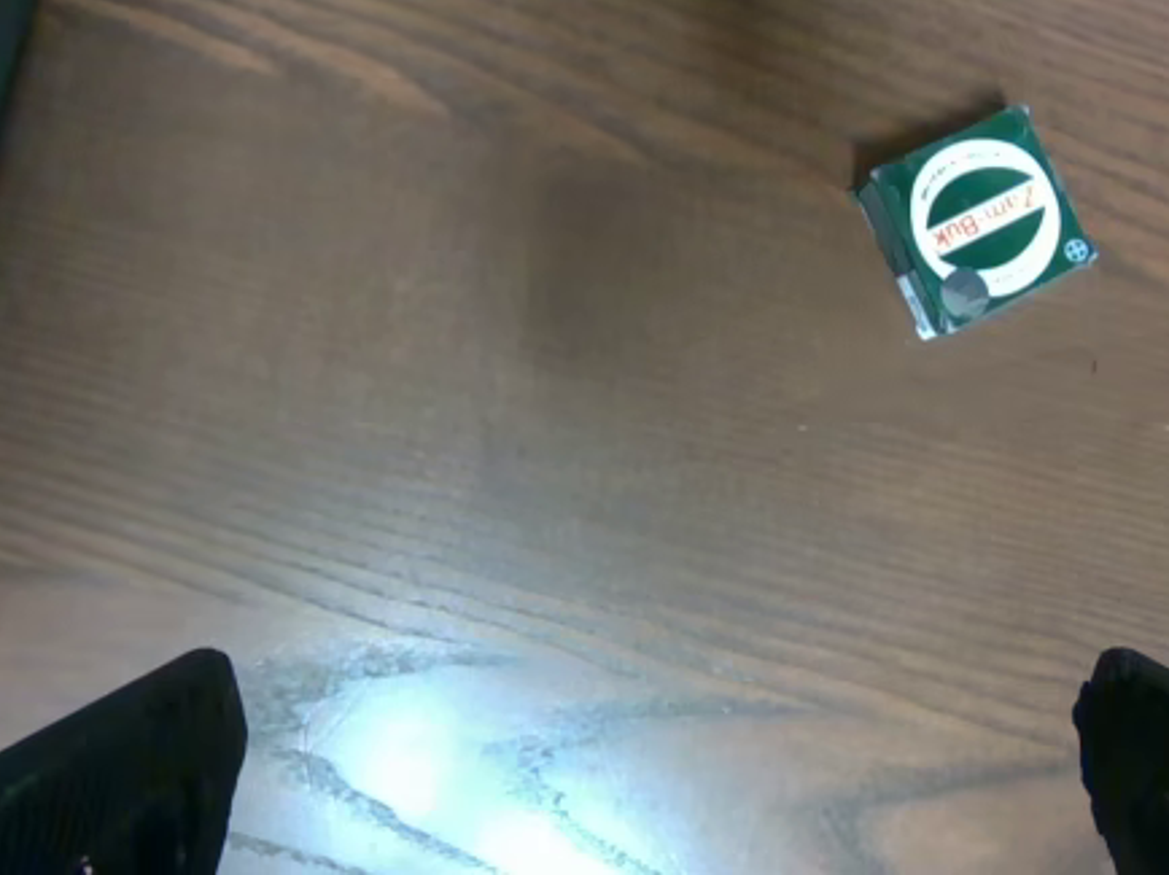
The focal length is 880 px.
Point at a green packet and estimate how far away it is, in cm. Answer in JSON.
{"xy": [979, 232], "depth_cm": 30.5}
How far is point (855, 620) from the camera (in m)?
0.317
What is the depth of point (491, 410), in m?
0.307
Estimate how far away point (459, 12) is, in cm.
31.4
